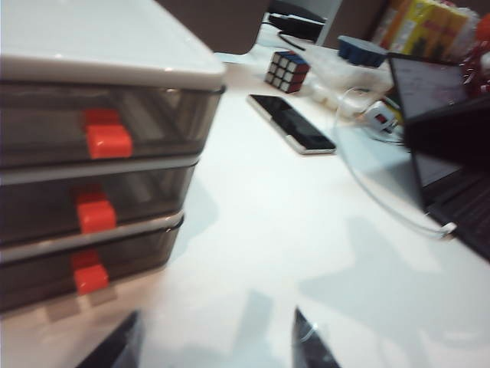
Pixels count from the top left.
To aim at the drawer located at (55,124), where should the TCP go, across and up or down?
Answer:
The horizontal and vertical correction to target the drawer located at (55,124) is 7.7 centimeters to the left and 2.8 centimeters up.
fingertips to the black phone located at (303,137), forward component along the gripper's axis only?
Answer:
The approach depth from the fingertips to the black phone located at (303,137) is about 42.6 centimeters.
The black phone located at (303,137), relative to the gripper: left side or right side?
Answer:
The black phone located at (303,137) lies to the gripper's right.
Approach-axis distance from fingertips to the drawer located at (55,124), please.
Answer:
Moving straight along its axis, the tool tip reaches the level of the drawer located at (55,124) after 8.1 centimeters.
